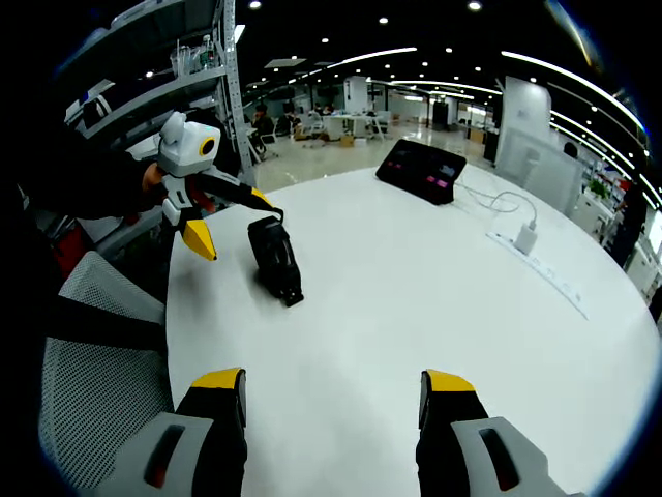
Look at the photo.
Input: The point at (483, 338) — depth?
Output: 20.5 centimeters
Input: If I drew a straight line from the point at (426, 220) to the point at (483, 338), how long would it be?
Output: 26.2 centimeters
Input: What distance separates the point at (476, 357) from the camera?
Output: 18.9 centimeters
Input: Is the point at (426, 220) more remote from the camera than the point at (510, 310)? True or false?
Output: true
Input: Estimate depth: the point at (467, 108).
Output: 362.0 centimeters
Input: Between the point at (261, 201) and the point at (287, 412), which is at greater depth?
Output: the point at (261, 201)
